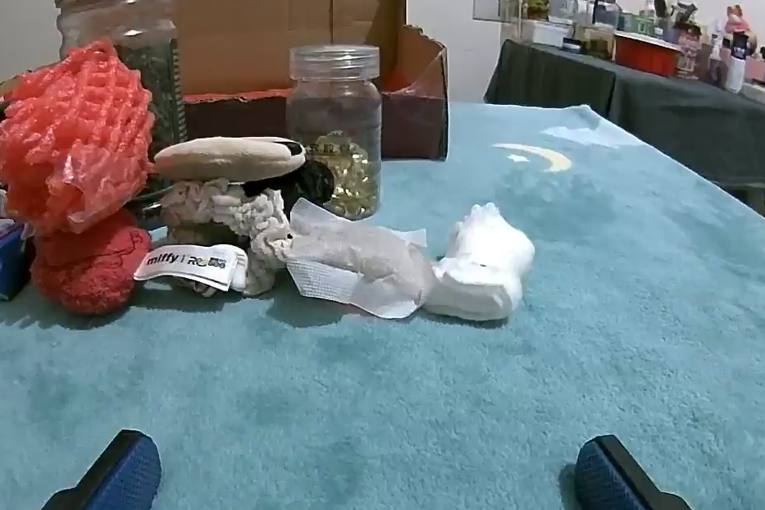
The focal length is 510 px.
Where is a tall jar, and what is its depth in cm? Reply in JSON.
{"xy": [334, 102], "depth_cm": 20.3}
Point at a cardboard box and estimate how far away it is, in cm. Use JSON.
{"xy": [239, 21], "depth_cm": 47.2}
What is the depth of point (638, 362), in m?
0.141
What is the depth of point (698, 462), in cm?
10.5
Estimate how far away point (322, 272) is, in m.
0.154
